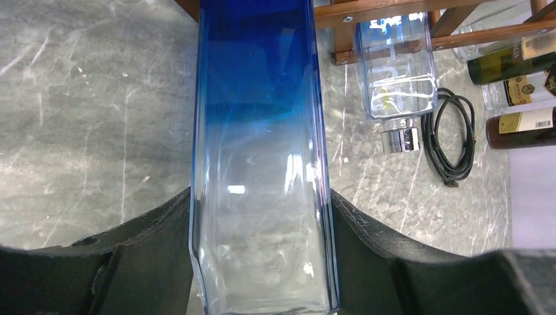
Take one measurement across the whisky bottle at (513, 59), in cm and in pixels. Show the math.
True size: about 5.6 cm
Endpoints: (510, 47), (518, 75)
Size in the image = sqrt((518 - 510)^2 + (75 - 47)^2) = 29 px
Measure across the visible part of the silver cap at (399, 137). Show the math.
True size: about 2.1 cm
Endpoints: (399, 129), (401, 151)
Size in the image = sqrt((401 - 399)^2 + (151 - 129)^2) = 22 px
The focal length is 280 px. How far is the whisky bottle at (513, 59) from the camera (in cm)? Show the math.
Depth = focal length * true size / size in the image = 280 * 5.6 / 29 = 54.1 cm
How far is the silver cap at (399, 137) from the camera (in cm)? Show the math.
Depth = focal length * true size / size in the image = 280 * 2.1 / 22 = 26.7 cm
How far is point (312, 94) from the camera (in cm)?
12.9
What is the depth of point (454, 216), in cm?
48.6
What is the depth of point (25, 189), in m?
0.166
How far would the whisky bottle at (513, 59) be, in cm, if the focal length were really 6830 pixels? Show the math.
Depth = focal length * true size / size in the image = 6830 * 5.6 / 29 = 1318.9 cm
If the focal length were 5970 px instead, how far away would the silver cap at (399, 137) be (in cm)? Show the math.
Depth = focal length * true size / size in the image = 5970 * 2.1 / 22 = 569.9 cm
